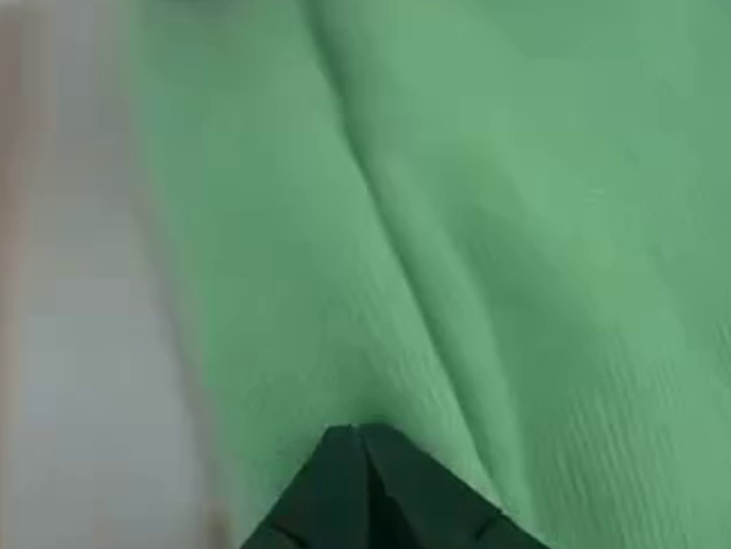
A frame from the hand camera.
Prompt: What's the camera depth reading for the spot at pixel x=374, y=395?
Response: 5.0 inches

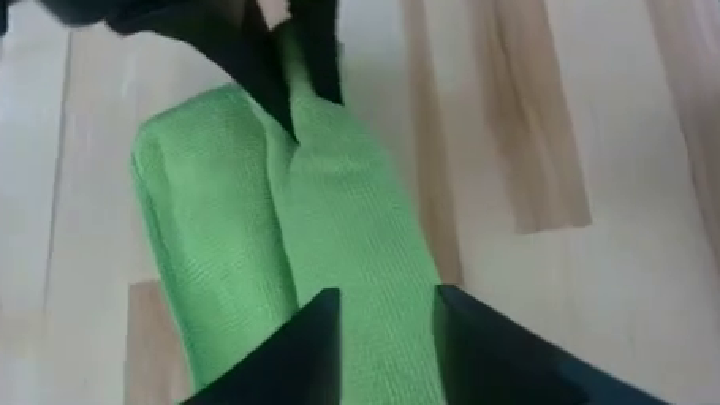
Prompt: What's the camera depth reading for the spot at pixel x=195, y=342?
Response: 8.0 inches

